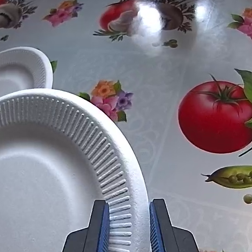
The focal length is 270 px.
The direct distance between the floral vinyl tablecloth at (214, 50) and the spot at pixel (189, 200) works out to 145 millimetres.
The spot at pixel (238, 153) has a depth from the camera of 195 millimetres.
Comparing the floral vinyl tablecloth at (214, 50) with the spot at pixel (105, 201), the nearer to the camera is the spot at pixel (105, 201).
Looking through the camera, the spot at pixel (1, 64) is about 313 millimetres away.
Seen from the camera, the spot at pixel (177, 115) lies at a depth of 224 millimetres.
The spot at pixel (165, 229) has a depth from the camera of 94 millimetres.
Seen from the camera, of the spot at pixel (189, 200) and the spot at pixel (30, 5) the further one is the spot at pixel (30, 5).
